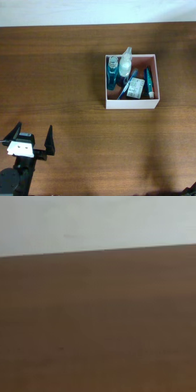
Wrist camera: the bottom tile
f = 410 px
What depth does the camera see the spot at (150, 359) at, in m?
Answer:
0.395 metres
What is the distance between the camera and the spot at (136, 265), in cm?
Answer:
58.0 centimetres
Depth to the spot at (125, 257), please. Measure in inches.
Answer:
23.8 inches
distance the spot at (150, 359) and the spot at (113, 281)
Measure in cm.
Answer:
17.0 centimetres
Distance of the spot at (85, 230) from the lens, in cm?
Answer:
62.9 centimetres
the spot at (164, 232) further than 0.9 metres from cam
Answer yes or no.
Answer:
No
